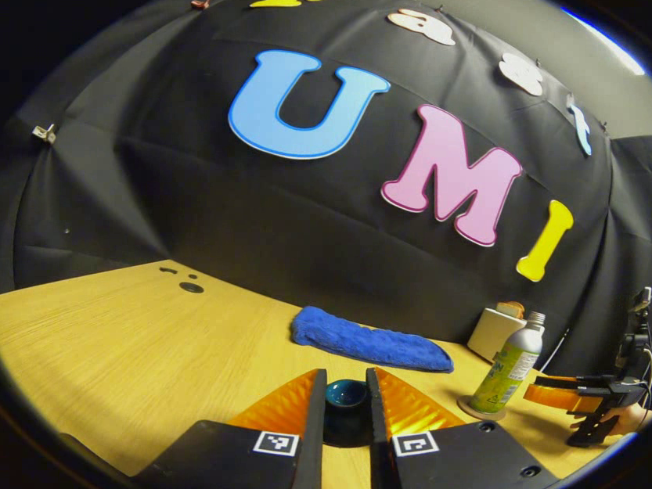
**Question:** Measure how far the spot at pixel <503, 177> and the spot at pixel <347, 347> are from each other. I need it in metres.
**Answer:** Roughly 0.63 m in a straight line.

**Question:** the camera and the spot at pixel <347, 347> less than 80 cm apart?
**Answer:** yes

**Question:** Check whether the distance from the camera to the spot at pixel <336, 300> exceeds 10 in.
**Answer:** yes

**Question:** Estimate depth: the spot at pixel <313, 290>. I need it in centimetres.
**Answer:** About 57 cm.

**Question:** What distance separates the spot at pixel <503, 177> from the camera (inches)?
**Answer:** The spot at pixel <503, 177> sits about 21 in away.

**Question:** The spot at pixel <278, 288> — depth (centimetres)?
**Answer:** About 57 cm from the camera.

